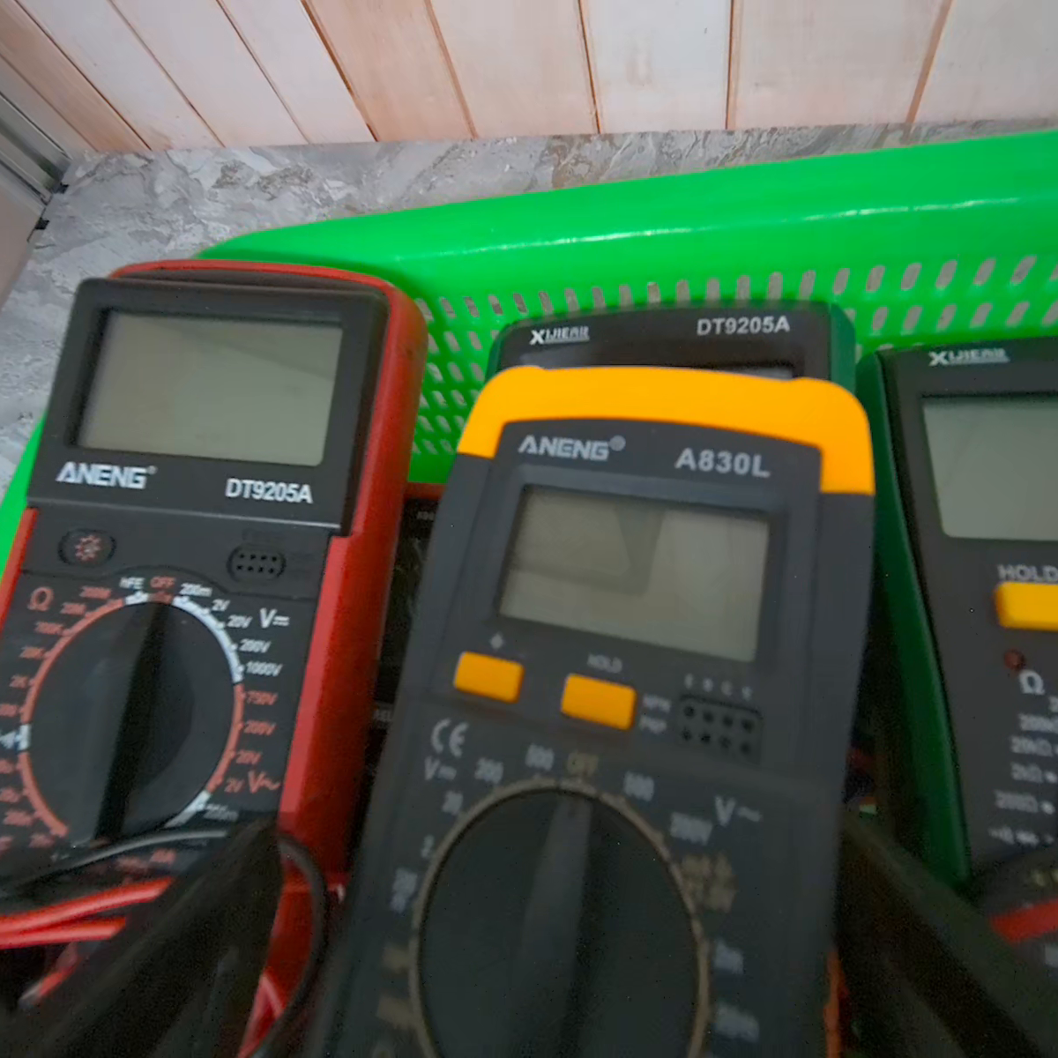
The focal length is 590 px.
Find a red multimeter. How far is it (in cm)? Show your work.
Location: (170, 703)
Edges: (132, 838), (220, 261)
Size in the image = √((220 − 132)² + (838 − 261)²) = 584 px
True size ≈ 12.7 cm
Distance = focal length × true size ÷ size in the image = 590 × 12.7 ÷ 584 = 12.8 cm
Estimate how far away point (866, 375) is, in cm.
14.4
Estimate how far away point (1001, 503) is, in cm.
11.7
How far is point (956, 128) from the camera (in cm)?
24.0
